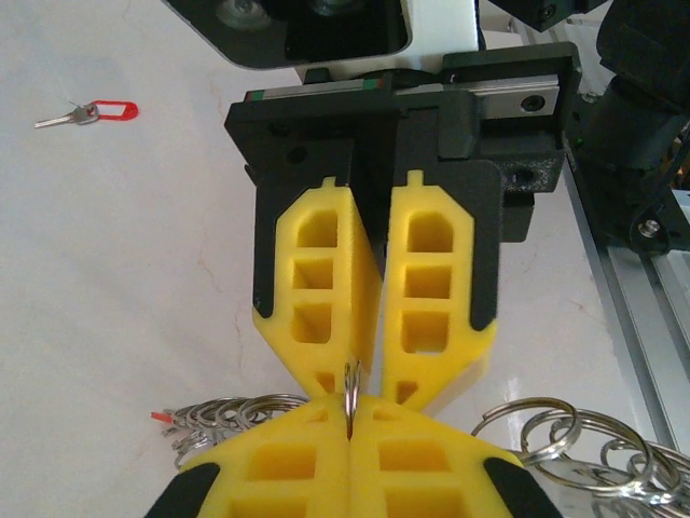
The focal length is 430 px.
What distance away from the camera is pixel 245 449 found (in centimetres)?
6.7

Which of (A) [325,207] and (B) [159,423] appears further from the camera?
(B) [159,423]

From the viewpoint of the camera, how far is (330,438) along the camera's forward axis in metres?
0.07

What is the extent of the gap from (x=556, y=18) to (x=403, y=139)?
0.400 ft

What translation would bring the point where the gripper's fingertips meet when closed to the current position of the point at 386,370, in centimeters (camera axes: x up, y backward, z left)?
(0.9, -0.5, -0.8)

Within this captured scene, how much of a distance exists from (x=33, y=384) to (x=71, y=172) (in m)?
0.18

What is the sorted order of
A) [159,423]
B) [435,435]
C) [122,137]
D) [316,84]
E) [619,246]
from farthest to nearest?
[122,137], [619,246], [159,423], [316,84], [435,435]

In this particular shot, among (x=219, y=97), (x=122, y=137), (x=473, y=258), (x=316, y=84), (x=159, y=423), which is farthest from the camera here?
(x=219, y=97)

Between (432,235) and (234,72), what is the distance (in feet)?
1.33

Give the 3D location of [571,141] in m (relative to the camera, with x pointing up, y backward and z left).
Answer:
(0.103, -0.371, -0.200)

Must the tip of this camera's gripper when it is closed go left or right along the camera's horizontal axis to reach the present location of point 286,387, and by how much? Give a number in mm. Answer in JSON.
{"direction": "left", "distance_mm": 34}

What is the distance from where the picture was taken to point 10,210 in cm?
30.3

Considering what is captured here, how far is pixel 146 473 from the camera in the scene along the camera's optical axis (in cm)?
20.0

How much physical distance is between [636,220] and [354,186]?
0.937 feet

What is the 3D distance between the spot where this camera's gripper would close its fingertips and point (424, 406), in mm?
17

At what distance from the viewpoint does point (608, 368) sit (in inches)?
9.71

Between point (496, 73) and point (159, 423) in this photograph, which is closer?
point (496, 73)

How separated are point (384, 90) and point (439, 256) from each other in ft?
0.16

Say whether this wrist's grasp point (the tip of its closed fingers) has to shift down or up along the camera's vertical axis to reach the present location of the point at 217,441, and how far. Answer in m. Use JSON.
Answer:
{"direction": "down", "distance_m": 0.056}

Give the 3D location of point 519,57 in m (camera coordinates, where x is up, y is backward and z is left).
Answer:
(0.052, -0.108, -0.045)

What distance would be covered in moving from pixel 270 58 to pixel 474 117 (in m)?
0.05

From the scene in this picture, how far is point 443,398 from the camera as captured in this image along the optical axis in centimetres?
9.9

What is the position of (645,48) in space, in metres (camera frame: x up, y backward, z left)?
(0.136, -0.272, -0.194)

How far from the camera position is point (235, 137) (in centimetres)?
12.5

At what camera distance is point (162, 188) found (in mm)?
325

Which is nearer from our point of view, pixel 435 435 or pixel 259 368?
pixel 435 435

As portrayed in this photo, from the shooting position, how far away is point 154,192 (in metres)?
0.32
